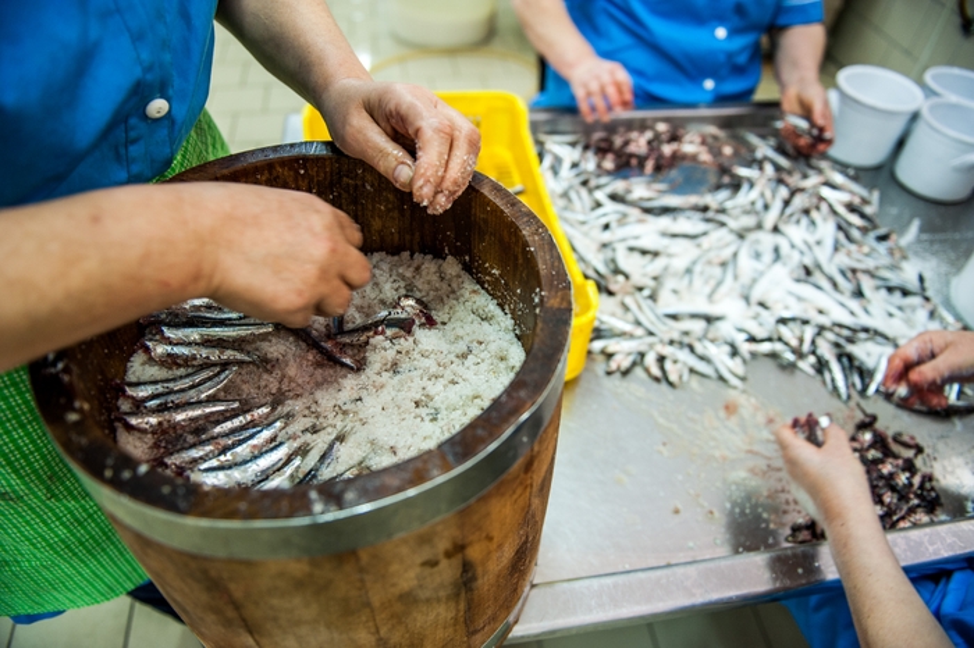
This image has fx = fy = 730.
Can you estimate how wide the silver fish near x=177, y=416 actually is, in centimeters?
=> ~1.6 cm
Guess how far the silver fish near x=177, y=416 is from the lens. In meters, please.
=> ~0.639 m
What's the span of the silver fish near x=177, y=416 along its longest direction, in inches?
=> ~4.0 in
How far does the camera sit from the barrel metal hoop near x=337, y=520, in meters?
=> ~0.505 m
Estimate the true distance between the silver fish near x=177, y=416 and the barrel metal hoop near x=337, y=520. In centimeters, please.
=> ~22.2 cm
